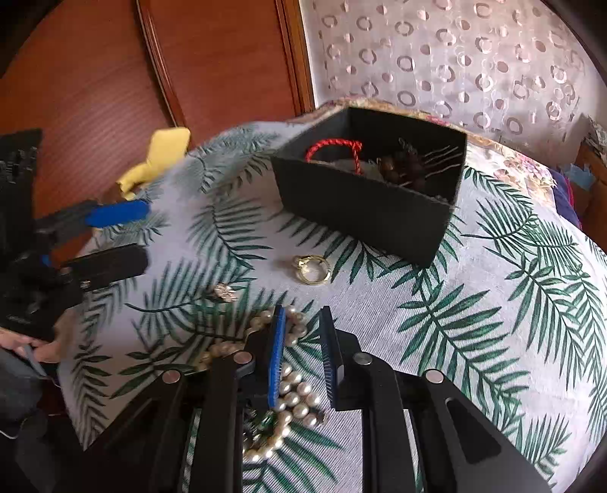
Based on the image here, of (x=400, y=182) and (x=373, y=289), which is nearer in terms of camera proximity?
(x=373, y=289)

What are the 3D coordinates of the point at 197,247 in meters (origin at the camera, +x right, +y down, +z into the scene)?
(-0.092, -0.008, 0.191)

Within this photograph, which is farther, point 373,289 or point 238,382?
point 373,289

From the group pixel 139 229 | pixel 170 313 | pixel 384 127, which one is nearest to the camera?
pixel 170 313

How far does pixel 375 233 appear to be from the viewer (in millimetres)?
150

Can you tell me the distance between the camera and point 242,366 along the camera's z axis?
7.2 centimetres

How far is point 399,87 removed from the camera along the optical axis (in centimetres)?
141.8

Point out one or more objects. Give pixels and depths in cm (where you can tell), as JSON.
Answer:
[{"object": "gold ring", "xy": [313, 268]}, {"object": "yellow cushion", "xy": [158, 156], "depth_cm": 47.2}, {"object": "pearl necklace", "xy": [292, 394]}, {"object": "red cord", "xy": [334, 146]}, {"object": "black box", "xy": [364, 205], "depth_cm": 13.8}]

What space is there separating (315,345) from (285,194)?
0.377ft

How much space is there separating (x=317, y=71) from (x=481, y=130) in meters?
1.537

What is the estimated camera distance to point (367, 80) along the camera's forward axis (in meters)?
1.526

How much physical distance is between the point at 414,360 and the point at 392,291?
0.152 feet

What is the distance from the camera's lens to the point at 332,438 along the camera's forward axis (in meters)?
0.091

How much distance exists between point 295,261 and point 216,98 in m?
0.943

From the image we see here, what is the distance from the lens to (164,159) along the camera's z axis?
49.3cm

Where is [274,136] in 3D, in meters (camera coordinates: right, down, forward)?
(-0.041, -0.177, 0.314)

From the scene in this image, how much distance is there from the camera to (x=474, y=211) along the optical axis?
16.8 cm

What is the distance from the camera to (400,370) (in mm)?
108
